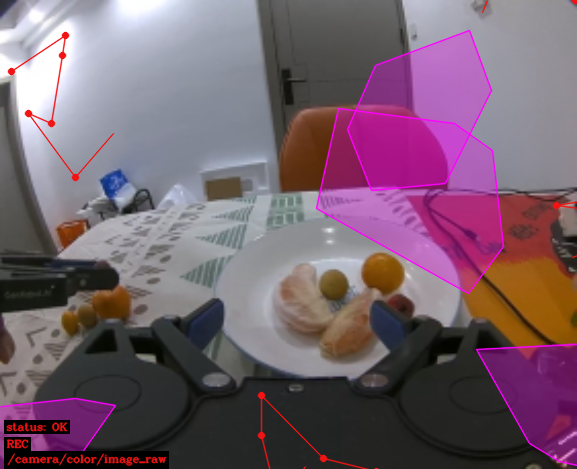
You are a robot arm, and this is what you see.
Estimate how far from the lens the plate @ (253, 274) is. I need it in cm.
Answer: 26.0 cm
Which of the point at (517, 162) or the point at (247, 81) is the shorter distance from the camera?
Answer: the point at (517, 162)
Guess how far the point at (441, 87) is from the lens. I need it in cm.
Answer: 104.9 cm
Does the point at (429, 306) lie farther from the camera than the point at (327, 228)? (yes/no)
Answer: no
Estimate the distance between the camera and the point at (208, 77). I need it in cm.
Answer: 143.4 cm
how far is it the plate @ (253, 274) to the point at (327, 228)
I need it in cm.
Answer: 10.0 cm
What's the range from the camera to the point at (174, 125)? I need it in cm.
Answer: 159.2 cm
